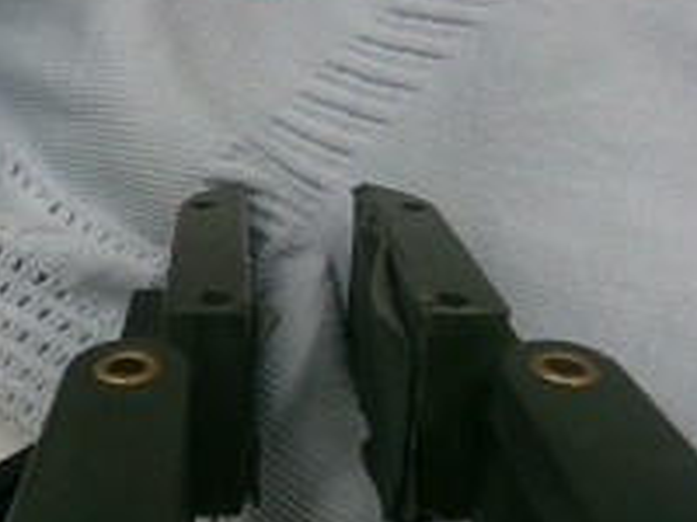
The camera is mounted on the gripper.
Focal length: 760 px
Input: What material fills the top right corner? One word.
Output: Fabric
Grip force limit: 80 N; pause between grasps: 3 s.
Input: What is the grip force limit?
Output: 80 N
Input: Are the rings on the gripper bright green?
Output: No, they're brass-coloured.
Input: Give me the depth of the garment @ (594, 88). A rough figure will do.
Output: Approximately 12 cm.
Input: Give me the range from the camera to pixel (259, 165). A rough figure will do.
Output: About 11 cm from the camera.
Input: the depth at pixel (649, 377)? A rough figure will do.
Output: Approximately 10 cm.
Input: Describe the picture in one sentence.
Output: Two dark gripper fingers with brass-coloured rings are poised over a pale, bluish-grey knitted cloth with a ribbed band and a section of small holes.
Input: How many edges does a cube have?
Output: A cube has 12 edges.
